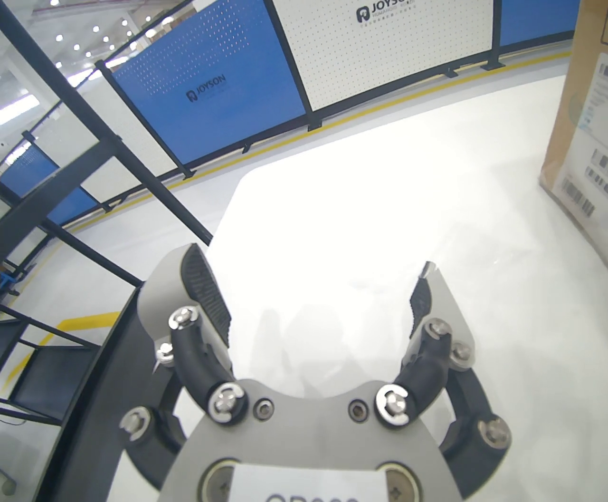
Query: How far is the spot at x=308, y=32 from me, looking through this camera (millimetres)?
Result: Around 1565 mm
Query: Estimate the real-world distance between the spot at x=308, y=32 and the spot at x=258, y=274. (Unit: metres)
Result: Around 2.093 m
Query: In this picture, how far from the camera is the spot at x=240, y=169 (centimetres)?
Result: Around 203.1 cm
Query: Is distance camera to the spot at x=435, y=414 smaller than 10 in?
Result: Yes
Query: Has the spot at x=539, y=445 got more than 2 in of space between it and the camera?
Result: Yes
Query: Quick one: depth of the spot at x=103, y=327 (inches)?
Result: Around 51.0 in
